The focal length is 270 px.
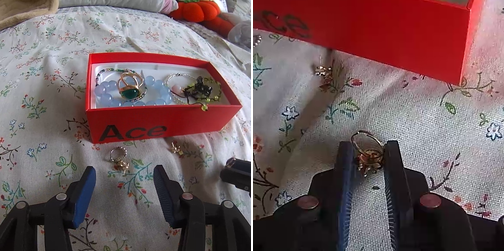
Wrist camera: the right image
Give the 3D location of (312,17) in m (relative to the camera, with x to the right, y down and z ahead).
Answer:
(-0.040, -0.064, 0.148)

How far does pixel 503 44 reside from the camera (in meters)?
0.16

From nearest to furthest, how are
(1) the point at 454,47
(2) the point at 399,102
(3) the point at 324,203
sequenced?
(3) the point at 324,203
(1) the point at 454,47
(2) the point at 399,102

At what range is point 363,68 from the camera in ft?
0.51

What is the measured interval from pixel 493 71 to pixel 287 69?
0.13 m

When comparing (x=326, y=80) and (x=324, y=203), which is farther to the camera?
(x=326, y=80)

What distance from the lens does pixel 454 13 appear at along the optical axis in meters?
0.10

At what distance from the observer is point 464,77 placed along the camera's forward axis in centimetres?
14.8

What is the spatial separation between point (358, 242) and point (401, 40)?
100 millimetres

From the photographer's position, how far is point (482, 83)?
144 millimetres

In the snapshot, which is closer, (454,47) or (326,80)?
(454,47)

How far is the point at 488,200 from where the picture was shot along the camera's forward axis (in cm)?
12.0

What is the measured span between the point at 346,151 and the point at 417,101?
52mm

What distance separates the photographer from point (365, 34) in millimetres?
141

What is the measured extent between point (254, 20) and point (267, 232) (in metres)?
0.17

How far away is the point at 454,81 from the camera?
0.473ft

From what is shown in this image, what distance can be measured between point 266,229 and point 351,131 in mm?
78

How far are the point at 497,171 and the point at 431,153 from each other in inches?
1.39

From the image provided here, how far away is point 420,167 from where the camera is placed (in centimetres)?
13.2

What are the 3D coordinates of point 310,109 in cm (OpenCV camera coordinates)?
(-4.1, -0.9, 15.9)

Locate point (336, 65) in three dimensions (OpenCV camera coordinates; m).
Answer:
(-0.027, -0.038, 0.167)

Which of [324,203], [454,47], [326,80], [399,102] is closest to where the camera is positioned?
[324,203]

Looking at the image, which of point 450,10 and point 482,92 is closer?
point 450,10
